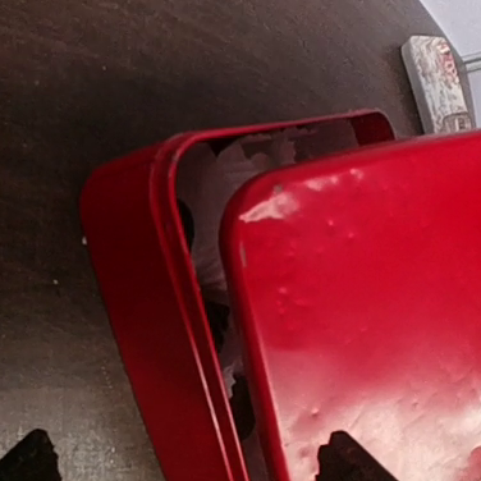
Q1. Does the lid at (388, 334) lie on the left-hand or right-hand side of the gripper?
A1. With the gripper as reference, the lid at (388, 334) sits to the right.

Q2. How far is it, along the gripper's heading, from the fingertips to the lid at (388, 334)?
A2. The approach-axis offset between the TCP and the lid at (388, 334) is 5.8 cm.

